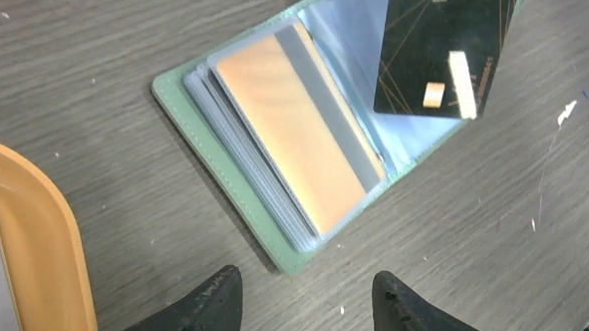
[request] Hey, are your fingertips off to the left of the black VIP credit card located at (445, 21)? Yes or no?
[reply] Yes.
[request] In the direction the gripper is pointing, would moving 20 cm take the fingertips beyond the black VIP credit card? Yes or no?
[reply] Yes.
